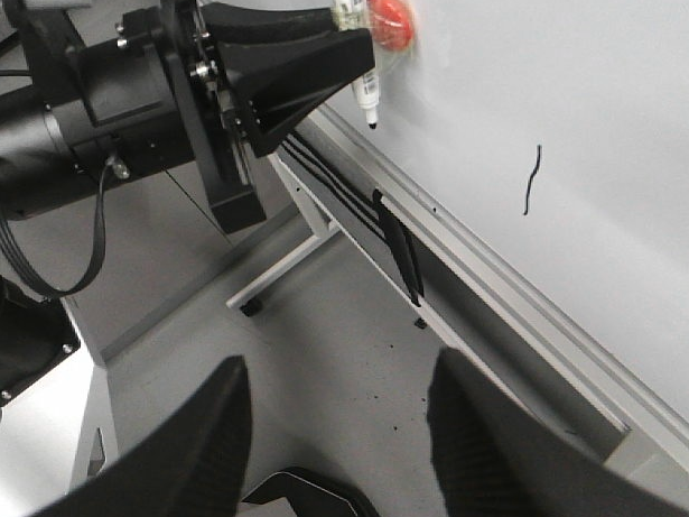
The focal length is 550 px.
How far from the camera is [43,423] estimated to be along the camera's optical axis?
51.6 cm

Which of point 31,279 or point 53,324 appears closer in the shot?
point 31,279

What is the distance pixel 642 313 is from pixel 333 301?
3.671 ft

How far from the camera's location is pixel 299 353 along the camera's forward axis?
4.339 ft

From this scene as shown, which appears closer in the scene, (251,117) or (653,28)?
(653,28)

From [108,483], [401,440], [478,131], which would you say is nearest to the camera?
[108,483]

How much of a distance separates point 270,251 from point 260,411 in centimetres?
42.1

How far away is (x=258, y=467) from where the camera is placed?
4.002 ft

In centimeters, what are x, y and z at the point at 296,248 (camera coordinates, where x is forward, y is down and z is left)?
(139.9, -2.6, 12.3)

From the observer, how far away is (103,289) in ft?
4.170

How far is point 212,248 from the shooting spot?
4.504ft

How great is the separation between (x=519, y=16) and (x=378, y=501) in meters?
1.083

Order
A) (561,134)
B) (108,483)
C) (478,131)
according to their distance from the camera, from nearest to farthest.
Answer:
(108,483), (561,134), (478,131)

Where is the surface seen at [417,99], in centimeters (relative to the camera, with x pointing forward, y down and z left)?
(31.1, -9.1, -4.2)

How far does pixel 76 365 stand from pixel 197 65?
390mm

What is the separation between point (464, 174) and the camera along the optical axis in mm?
326

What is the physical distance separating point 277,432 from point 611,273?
109.3 cm

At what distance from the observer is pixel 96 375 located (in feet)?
1.717

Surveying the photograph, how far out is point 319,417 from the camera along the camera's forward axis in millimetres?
1236

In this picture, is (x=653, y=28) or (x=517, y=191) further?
(x=517, y=191)

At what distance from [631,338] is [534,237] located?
0.070 metres

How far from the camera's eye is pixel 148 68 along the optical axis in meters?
0.224

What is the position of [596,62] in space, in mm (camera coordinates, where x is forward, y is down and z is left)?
(179, -64, -82)
